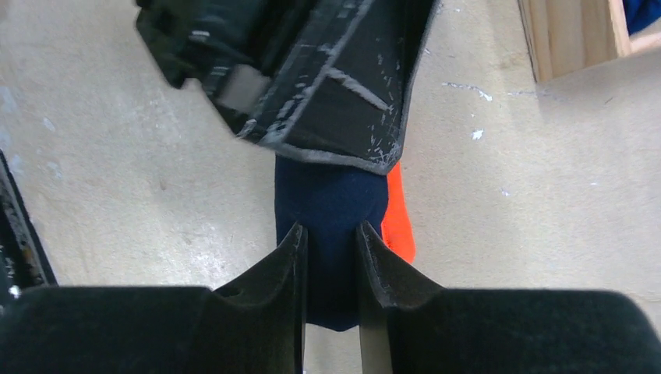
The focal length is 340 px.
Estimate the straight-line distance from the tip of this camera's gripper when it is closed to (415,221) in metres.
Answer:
0.059

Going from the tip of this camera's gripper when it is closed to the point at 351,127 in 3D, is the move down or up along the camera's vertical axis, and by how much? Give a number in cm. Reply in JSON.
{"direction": "up", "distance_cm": 3.6}

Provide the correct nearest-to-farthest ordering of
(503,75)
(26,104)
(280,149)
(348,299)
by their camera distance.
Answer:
(280,149) < (348,299) < (26,104) < (503,75)

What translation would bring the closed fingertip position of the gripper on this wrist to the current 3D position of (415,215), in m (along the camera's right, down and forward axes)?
(0.045, -0.003, 0.037)

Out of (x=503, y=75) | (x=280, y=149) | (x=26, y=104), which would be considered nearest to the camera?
(x=280, y=149)

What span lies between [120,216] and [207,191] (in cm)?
4.4

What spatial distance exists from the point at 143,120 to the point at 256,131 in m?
0.120

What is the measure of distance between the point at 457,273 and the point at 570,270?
7.3 cm

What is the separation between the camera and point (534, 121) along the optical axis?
19.2cm

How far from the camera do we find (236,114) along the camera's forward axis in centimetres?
7.3

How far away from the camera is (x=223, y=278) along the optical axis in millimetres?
176

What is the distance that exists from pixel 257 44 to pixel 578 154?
204 mm

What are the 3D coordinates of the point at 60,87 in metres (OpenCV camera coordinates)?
(-0.131, -0.050, 0.159)

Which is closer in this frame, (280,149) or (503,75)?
(280,149)

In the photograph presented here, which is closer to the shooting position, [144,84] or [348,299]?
[348,299]

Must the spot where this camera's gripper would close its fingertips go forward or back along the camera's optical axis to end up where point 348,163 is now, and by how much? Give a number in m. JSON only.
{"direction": "back", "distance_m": 0.034}

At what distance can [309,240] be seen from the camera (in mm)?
132

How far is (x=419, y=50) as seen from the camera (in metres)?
0.103

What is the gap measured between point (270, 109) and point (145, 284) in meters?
0.143

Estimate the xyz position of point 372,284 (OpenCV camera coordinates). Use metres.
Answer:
(0.009, 0.023, 0.083)

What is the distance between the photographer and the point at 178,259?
172 millimetres

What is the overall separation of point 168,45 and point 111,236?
0.136 metres

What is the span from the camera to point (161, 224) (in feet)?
0.556

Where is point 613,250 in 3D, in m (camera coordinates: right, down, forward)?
(0.170, 0.036, 0.206)

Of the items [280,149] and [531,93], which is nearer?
[280,149]

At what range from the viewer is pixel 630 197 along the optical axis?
0.671 feet

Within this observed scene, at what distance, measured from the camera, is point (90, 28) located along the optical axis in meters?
0.158
